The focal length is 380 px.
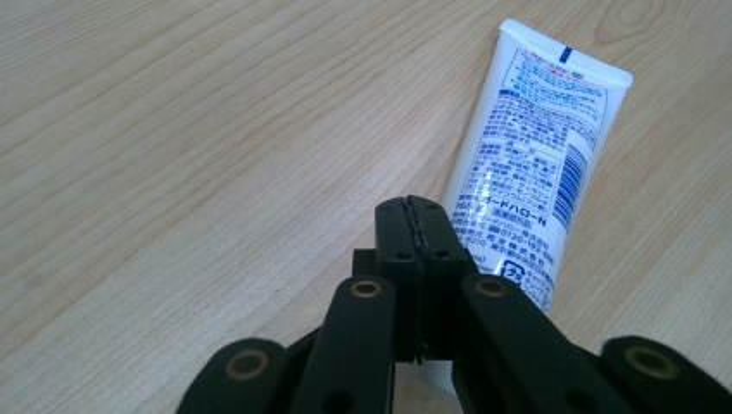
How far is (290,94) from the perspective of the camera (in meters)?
0.15

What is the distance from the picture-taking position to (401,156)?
0.489ft

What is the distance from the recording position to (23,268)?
4.95 inches

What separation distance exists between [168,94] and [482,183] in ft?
0.42

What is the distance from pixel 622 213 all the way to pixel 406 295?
0.386ft

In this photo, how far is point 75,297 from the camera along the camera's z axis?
12.4 centimetres

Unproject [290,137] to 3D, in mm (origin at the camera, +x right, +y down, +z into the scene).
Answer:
(-30, -28, 148)

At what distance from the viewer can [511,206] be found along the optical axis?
0.414 ft

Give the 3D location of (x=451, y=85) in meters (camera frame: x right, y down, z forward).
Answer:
(0.037, -0.053, 0.162)

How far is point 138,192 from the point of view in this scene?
13.7 cm

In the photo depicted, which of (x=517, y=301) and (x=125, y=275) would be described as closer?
(x=517, y=301)

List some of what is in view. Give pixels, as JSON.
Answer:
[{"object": "tube", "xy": [527, 163]}]

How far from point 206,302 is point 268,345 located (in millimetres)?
77

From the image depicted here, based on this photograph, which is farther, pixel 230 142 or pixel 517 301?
pixel 230 142

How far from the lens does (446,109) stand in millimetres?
158

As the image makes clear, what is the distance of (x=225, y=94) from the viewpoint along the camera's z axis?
15.2cm

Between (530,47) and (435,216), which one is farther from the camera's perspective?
(530,47)

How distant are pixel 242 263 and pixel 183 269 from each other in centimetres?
2.0
